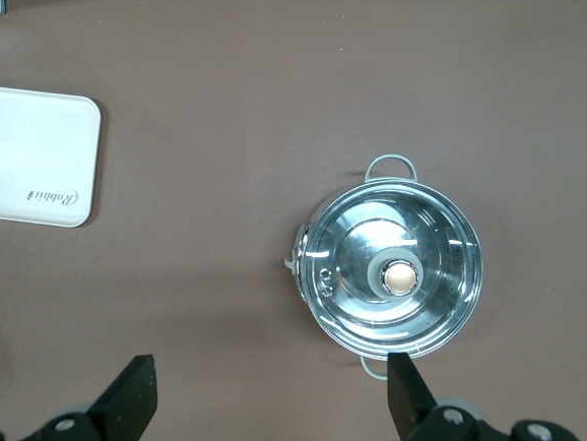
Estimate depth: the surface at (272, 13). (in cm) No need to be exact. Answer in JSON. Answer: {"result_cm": 66}
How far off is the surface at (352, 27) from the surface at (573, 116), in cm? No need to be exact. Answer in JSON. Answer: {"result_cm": 39}
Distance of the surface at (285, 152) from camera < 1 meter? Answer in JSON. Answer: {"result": true}
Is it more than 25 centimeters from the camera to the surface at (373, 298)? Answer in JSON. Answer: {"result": true}
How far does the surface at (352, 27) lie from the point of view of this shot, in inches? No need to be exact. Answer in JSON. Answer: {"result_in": 26}
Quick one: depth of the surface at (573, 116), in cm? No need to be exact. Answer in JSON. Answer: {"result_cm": 64}
